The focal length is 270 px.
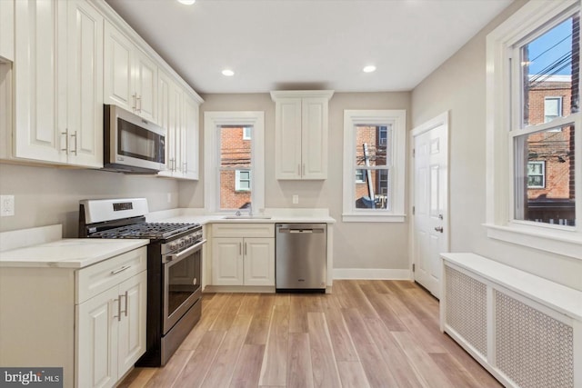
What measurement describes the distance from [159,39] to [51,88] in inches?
54.1

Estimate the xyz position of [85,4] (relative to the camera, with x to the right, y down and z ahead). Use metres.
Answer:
(-1.31, -1.20, 1.74)

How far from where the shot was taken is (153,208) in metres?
3.18

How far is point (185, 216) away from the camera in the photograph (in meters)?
3.80

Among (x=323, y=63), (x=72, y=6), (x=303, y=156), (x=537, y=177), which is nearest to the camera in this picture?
(x=72, y=6)

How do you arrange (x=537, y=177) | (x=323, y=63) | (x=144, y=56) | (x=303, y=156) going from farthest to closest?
(x=303, y=156)
(x=323, y=63)
(x=144, y=56)
(x=537, y=177)

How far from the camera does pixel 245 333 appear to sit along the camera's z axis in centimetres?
243

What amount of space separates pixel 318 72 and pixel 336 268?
2.65 m

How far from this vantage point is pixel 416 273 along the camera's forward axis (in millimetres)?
3783

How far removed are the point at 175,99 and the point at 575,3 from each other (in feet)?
11.1

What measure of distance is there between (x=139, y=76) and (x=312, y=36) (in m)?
1.58

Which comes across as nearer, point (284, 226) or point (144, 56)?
point (144, 56)

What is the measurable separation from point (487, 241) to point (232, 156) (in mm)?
3250

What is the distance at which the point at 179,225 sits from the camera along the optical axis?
2498 mm

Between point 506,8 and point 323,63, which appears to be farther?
point 323,63

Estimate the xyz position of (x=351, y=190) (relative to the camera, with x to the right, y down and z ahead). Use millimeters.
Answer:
(882, -53, 3973)

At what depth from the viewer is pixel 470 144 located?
2.62 meters

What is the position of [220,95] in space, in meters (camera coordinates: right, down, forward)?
(-1.03, -1.43, 3.97)

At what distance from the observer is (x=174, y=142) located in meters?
3.08

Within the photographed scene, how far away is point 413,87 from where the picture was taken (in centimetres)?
379

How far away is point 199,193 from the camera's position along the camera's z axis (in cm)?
397

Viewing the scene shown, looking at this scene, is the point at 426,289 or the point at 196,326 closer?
the point at 196,326

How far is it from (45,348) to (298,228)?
7.85 ft
